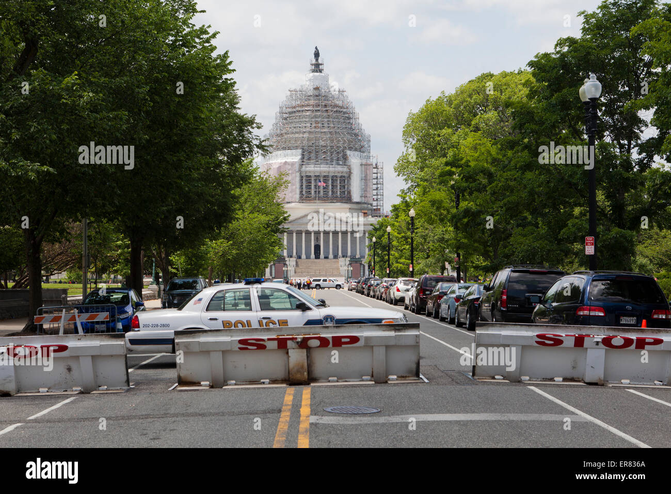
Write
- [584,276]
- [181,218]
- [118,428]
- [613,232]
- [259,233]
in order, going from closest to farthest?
1. [118,428]
2. [584,276]
3. [613,232]
4. [181,218]
5. [259,233]

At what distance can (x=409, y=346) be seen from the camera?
1190 centimetres

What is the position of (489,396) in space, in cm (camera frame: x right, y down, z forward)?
(216, 208, 1047)

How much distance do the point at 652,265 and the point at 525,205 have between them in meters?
11.1

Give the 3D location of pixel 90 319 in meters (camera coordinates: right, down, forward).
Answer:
(-6.03, 1.78, 18.38)

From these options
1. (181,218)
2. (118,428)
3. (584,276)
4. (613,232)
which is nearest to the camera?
(118,428)

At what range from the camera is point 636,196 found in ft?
83.6

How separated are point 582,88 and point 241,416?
45.7 ft

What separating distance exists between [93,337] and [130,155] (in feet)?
36.0

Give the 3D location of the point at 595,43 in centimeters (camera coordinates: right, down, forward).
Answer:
(938, -735, 2700)

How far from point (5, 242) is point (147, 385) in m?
26.1

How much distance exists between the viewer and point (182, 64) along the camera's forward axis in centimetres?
2366

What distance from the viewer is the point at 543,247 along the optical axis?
89.8 feet

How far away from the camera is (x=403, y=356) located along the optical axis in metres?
11.9

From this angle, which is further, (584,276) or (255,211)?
(255,211)

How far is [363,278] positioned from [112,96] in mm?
60333

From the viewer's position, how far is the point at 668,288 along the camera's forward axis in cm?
2567

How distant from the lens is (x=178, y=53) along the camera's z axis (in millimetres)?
23609

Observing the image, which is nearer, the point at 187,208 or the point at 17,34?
the point at 17,34

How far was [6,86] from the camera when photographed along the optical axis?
1864 cm

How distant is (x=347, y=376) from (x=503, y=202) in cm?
2168

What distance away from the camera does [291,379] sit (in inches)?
456

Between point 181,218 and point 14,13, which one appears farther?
point 181,218
